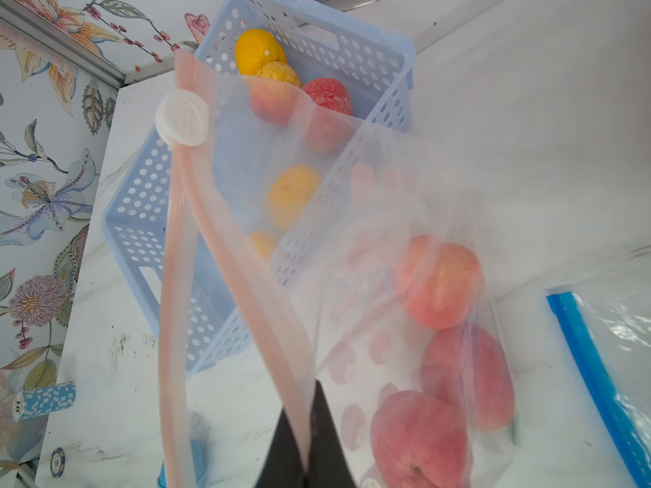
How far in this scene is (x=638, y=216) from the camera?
221mm

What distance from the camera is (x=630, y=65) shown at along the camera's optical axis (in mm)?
235

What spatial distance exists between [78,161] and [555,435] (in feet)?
2.65

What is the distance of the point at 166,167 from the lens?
368mm

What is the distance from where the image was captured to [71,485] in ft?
1.39

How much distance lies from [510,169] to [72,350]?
695 millimetres

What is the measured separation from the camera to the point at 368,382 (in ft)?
0.89

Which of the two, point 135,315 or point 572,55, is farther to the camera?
point 135,315

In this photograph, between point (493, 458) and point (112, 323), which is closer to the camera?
point (493, 458)

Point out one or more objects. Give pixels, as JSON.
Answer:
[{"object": "clear zip-top bag", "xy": [368, 204]}]

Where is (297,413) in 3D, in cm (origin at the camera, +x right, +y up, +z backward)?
(-0.8, -4.2, -7.7)

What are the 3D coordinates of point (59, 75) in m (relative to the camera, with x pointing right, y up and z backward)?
(-0.513, 0.303, -0.499)

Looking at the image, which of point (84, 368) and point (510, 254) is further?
point (84, 368)

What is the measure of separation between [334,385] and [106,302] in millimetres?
426

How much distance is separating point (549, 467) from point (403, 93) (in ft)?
0.92

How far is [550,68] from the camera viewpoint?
0.26 m

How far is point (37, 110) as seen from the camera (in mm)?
478

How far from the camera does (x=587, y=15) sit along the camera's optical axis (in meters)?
0.25
